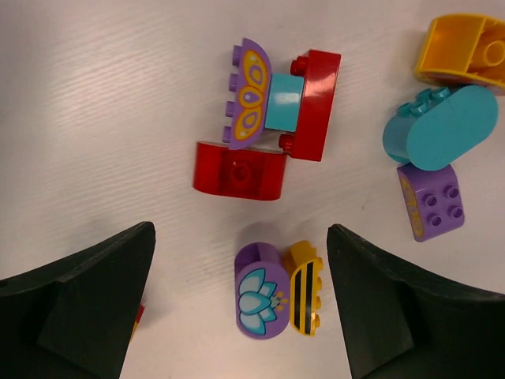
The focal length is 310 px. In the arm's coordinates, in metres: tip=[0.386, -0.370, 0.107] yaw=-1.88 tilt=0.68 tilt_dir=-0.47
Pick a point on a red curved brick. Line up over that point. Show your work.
Red curved brick: pixel (240, 171)
Where the gripper would land: (230, 201)
Offset right in the picture ≈ 0.007 m
Offset up in the picture ≈ 0.019 m
Picture right, in the arm's axes = (cos(yaw), sin(yaw)) = (cos(-1.88), sin(-1.88)) = (-0.304, -0.953)
Picture up, in the arm's axes = (-sin(yaw), cos(yaw)) = (0.953, -0.304)
Move = offset right × picture right + offset up × picture up = 0.007 × (-0.304, -0.953) + 0.019 × (0.953, -0.304) = (0.016, -0.012) m
New position = tip + move = (0.386, -0.370) + (0.016, -0.012) = (0.402, -0.382) m
Distance to move = √(0.016² + (-0.012)²) = 0.02000 m
Lined up to begin with (within 0.02 m)? 0.02000 ≥ 0.02, so no
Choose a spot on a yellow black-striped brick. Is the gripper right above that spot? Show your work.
Yellow black-striped brick: pixel (304, 295)
Where the gripper would land: (230, 201)
Offset right in the picture ≈ 0.051 m
Offset up in the picture ≈ -0.068 m
Picture right, in the arm's axes = (cos(yaw), sin(yaw)) = (cos(-1.88), sin(-1.88)) = (-0.304, -0.953)
Picture up, in the arm's axes = (-sin(yaw), cos(yaw)) = (0.953, -0.304)
Move = offset right × picture right + offset up × picture up = 0.051 × (-0.304, -0.953) + (-0.068) × (0.953, -0.304) = (-0.080, -0.028) m
New position = tip + move = (0.386, -0.370) + (-0.080, -0.028) = (0.306, -0.398) m
Distance to move = √((-0.080)² + (-0.028)²) = 0.085 m
Lined up (within 0.02 m)? 0.085 ≥ 0.02, so no
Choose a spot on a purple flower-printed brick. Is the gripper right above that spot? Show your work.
Purple flower-printed brick: pixel (259, 300)
Where the gripper would land: (230, 201)
Offset right in the picture ≈ 0.019 m
Offset up in the picture ≈ -0.069 m
Picture right, in the arm's axes = (cos(yaw), sin(yaw)) = (cos(-1.88), sin(-1.88)) = (-0.304, -0.953)
Picture up, in the arm's axes = (-sin(yaw), cos(yaw)) = (0.953, -0.304)
Move = offset right × picture right + offset up × picture up = 0.019 × (-0.304, -0.953) + (-0.069) × (0.953, -0.304) = (-0.072, 0.003) m
New position = tip + move = (0.386, -0.370) + (-0.072, 0.003) = (0.314, -0.367) m
Distance to move = √((-0.072)² + 0.003²) = 0.072 m
Lined up (within 0.02 m)? 0.072 ≥ 0.02, so no
